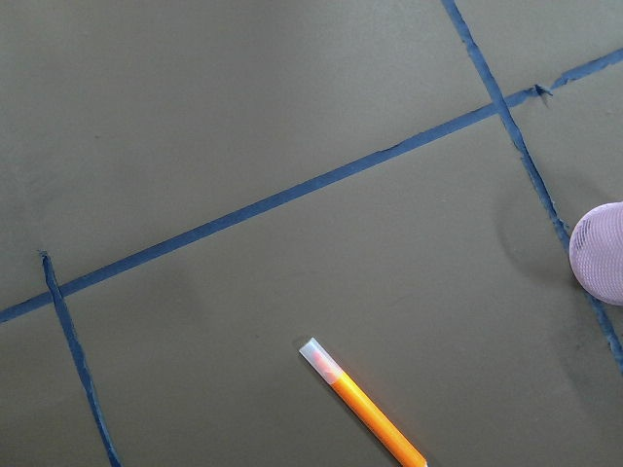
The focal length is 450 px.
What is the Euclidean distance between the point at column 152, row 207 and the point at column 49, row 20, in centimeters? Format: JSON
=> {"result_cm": 19.5}
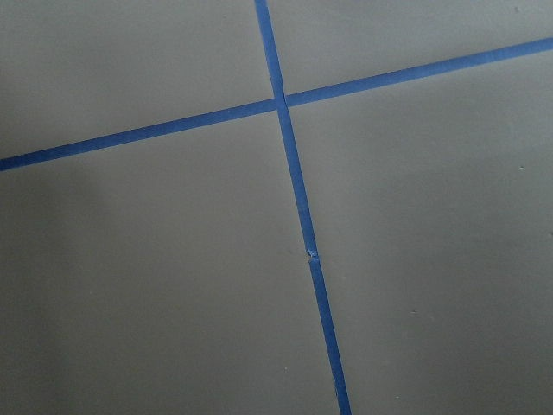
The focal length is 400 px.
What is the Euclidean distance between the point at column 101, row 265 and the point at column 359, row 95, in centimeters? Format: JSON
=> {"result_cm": 27.3}
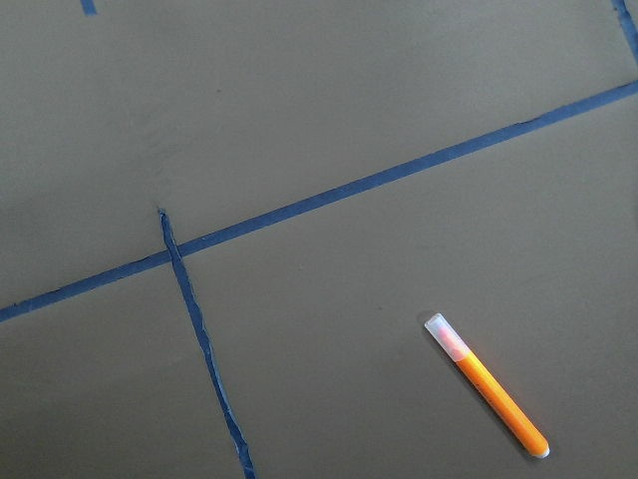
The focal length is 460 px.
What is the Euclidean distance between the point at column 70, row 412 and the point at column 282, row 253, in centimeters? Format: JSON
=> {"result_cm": 21.3}
